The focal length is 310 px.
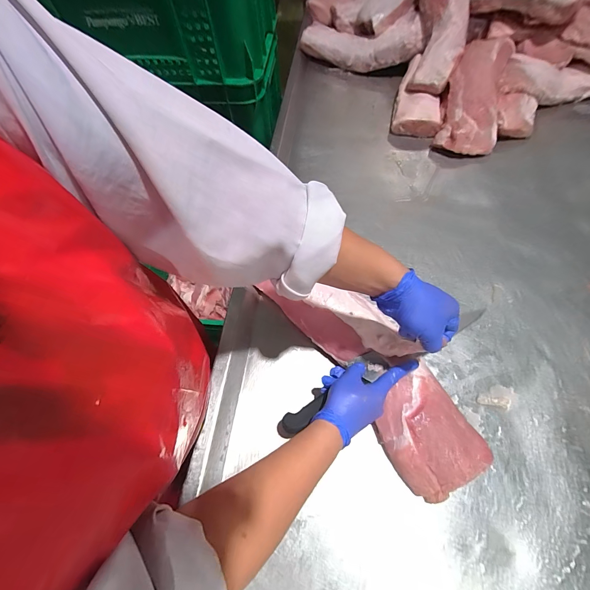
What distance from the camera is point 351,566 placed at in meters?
0.393

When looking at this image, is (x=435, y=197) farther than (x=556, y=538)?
Yes

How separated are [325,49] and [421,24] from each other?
0.306m

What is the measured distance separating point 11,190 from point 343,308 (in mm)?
434

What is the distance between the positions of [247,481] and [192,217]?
27.1 cm

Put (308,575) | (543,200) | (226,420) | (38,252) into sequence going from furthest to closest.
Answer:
(543,200) > (226,420) > (308,575) > (38,252)

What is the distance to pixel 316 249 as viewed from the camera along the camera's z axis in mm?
307

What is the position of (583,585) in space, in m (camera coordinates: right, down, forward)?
(0.353, 0.355, 0.373)

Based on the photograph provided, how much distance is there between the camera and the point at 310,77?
1068 mm

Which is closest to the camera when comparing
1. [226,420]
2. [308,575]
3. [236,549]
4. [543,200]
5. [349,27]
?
[236,549]

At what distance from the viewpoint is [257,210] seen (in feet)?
0.949

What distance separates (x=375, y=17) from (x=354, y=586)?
1358 millimetres

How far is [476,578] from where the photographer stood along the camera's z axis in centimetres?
38.4

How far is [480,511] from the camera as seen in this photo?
0.419 m

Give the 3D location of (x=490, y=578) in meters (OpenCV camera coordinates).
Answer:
(0.246, 0.357, 0.384)

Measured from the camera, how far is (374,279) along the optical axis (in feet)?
1.132

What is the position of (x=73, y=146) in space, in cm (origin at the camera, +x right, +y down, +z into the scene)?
(-14.7, -9.9, 20.3)

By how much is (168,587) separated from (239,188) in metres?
0.325

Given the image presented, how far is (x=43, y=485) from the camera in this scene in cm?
16.6

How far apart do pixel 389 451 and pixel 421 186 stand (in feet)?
2.004

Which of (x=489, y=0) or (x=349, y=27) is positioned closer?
(x=489, y=0)

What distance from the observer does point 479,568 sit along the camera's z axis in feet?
1.278

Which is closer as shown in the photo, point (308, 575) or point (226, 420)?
point (308, 575)
